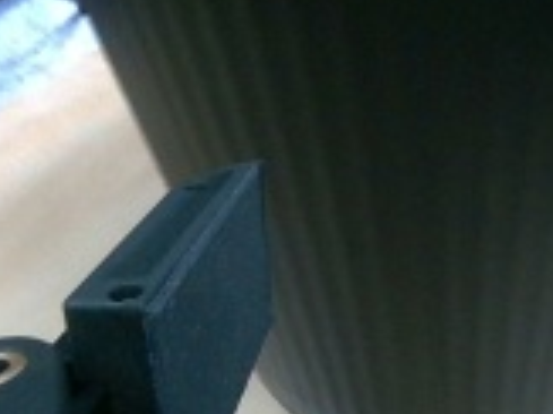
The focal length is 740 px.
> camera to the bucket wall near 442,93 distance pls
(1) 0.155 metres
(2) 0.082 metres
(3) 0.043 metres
(1) 0.155 metres
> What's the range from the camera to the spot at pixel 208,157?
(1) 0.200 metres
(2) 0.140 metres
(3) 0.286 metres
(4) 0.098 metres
(1) 0.200 metres
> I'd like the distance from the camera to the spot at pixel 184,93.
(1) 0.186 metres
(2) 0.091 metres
(1) 0.186 metres
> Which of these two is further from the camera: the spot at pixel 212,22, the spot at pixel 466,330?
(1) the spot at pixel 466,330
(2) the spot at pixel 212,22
(1) the spot at pixel 466,330
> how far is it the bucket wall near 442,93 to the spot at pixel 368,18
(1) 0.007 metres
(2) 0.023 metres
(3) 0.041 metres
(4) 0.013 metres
(2) 0.023 metres
